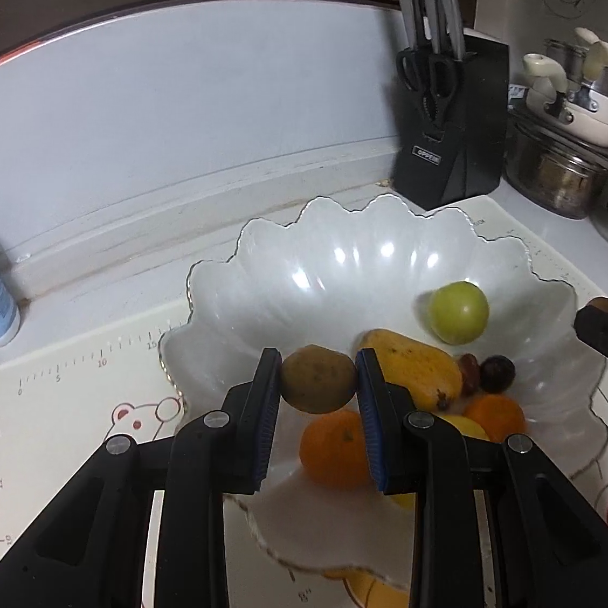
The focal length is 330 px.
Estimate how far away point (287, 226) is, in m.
0.265
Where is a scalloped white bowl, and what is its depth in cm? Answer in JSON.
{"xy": [322, 253], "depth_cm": 27.4}
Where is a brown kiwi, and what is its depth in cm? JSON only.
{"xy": [317, 378], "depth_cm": 10.6}
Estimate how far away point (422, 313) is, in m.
0.270
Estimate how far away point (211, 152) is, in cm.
32.5
